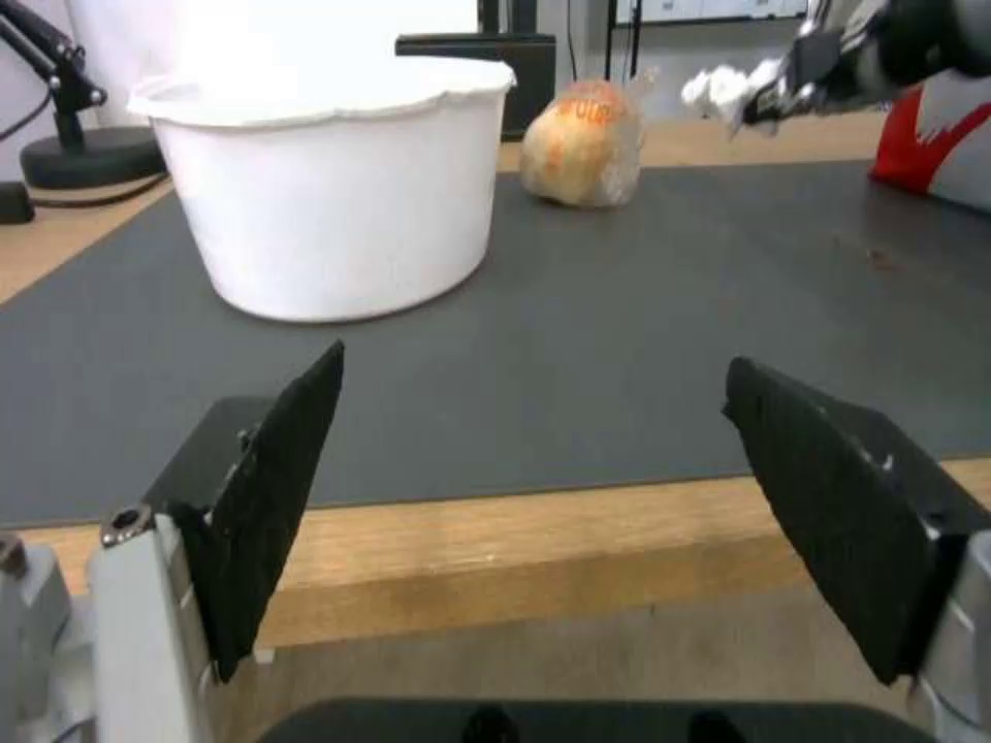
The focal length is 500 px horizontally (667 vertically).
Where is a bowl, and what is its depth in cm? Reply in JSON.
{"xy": [330, 186], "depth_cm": 25.0}
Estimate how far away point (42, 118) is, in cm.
66.0
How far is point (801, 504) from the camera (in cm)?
10.2
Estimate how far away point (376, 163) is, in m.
0.251
